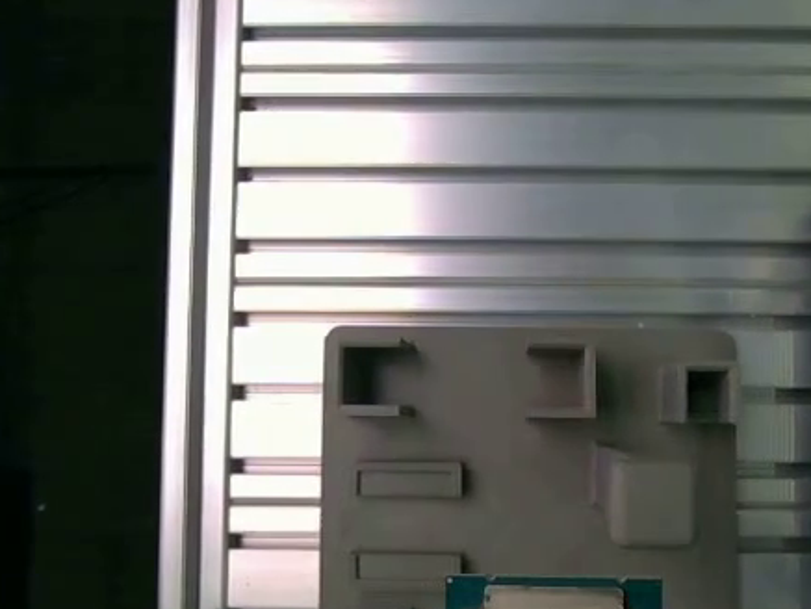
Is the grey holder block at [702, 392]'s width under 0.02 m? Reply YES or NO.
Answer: NO.
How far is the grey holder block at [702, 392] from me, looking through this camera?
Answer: 0.38 m from the camera.
